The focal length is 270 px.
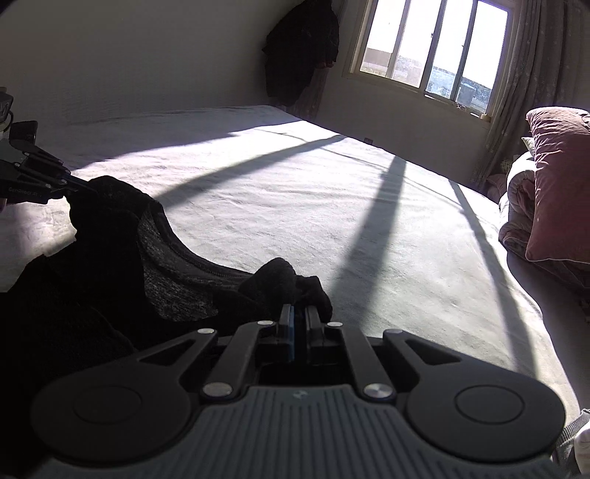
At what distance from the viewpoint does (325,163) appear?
84.9 centimetres

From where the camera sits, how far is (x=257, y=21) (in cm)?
178.0

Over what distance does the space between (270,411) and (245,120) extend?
1360mm

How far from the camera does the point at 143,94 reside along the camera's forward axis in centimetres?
138.6

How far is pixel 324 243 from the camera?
43.8cm

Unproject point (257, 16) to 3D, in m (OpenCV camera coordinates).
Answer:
(-0.351, -1.982, 1.747)

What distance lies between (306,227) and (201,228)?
17.3 centimetres

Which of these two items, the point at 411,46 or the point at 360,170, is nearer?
the point at 360,170

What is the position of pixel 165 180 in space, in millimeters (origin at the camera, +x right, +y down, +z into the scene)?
(-270, -131, 503)

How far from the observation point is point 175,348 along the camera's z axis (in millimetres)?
75

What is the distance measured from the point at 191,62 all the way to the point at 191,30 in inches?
10.16

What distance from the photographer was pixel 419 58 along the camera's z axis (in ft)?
6.364

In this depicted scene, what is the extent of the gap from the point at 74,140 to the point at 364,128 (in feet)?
7.662

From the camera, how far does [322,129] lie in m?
1.476

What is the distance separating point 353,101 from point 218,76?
127.0 cm

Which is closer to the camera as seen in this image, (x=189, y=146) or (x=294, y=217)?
(x=294, y=217)

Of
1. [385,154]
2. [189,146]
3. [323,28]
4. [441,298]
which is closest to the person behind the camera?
[441,298]

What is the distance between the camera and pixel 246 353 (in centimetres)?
7.3

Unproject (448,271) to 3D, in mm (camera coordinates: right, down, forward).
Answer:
(280, 48, 455)

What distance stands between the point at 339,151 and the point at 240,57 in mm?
1604

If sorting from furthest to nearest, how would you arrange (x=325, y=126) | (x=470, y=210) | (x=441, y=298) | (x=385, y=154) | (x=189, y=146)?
(x=325, y=126), (x=385, y=154), (x=470, y=210), (x=189, y=146), (x=441, y=298)

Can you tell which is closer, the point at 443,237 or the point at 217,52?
the point at 443,237

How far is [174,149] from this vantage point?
2.214 feet
